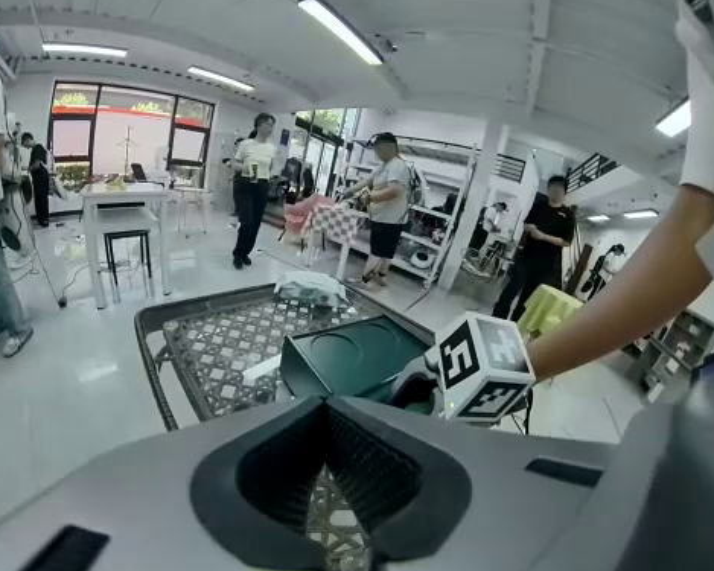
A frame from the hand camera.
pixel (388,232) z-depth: 7.6ft
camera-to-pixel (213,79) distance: 10.1ft
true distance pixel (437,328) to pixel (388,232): 3.5ft
